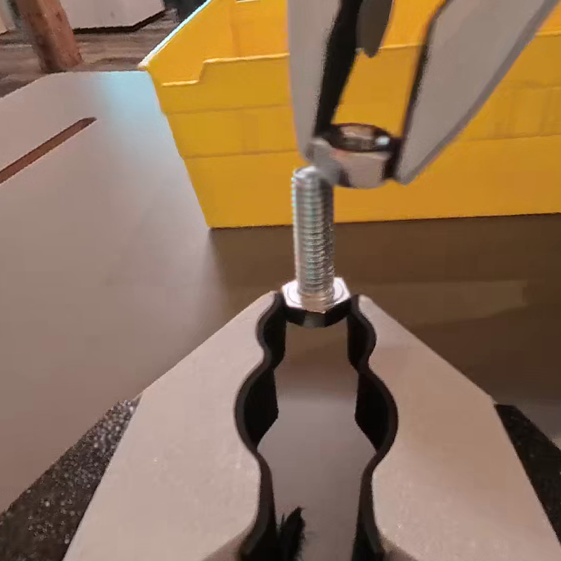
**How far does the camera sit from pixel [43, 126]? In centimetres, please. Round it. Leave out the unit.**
58

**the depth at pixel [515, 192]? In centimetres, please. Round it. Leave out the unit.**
31

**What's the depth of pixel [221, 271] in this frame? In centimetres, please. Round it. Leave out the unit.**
32

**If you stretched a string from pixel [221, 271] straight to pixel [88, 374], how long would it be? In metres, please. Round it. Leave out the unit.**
0.10

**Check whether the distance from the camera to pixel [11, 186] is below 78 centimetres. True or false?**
True

